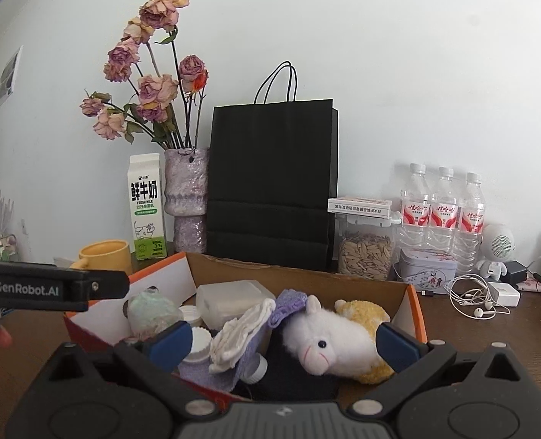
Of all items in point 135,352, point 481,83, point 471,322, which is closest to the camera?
point 135,352

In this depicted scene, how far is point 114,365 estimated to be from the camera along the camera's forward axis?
7.3 centimetres

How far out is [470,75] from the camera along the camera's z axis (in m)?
0.456

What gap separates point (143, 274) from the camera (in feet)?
1.104

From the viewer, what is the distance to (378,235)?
47.8 centimetres

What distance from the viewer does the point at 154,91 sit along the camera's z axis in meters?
0.472

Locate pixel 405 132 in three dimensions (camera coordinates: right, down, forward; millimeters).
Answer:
(279, -193, 535)

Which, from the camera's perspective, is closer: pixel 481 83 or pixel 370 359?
pixel 370 359

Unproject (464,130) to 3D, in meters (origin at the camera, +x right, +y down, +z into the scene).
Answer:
(0.408, -0.208, 0.485)

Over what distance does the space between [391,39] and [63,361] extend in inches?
28.00

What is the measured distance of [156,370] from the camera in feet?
0.216

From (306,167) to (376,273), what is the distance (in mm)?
228

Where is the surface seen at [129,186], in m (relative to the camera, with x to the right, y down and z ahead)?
(-0.303, -0.079, 0.562)

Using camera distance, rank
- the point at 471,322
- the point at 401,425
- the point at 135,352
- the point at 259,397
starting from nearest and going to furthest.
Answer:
the point at 401,425
the point at 135,352
the point at 259,397
the point at 471,322

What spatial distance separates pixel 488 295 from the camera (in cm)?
37.5

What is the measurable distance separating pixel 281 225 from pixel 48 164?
3.740 feet

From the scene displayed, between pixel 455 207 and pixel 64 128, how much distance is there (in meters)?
1.333

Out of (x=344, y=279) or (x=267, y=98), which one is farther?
(x=267, y=98)

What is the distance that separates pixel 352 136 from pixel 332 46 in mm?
224

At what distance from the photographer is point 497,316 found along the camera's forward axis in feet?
1.108

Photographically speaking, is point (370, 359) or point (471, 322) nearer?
point (370, 359)

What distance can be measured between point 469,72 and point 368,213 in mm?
438

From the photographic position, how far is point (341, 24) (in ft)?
1.744
